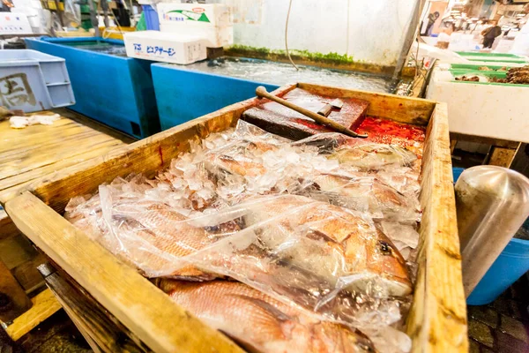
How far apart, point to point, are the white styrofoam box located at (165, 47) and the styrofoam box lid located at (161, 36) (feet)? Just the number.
0.4
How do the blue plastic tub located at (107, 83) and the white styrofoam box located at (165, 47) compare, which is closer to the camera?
white styrofoam box
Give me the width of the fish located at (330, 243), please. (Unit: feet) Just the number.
0.5
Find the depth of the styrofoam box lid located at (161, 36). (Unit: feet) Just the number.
6.5
